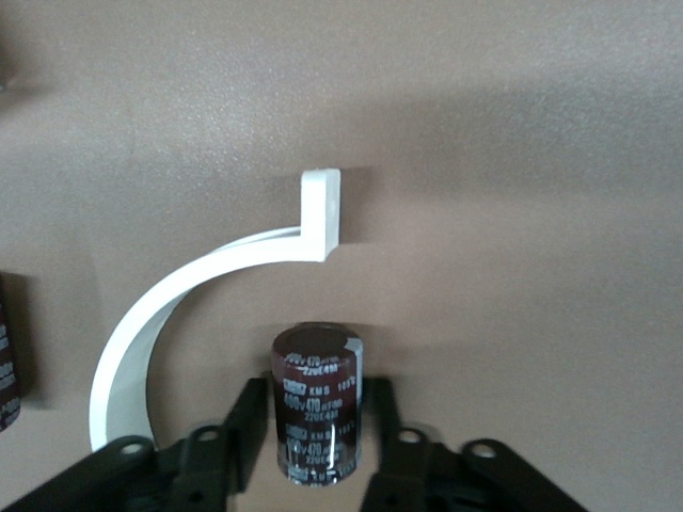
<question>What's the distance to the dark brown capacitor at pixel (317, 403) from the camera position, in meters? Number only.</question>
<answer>0.130</answer>
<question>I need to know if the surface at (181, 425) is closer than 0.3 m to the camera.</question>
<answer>yes</answer>
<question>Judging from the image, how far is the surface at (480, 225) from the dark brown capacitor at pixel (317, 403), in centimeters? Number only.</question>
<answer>7.7</answer>
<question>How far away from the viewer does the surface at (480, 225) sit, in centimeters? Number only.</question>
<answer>13.4</answer>
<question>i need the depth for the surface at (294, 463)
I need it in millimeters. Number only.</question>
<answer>137</answer>
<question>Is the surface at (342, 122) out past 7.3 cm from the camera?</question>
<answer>yes</answer>
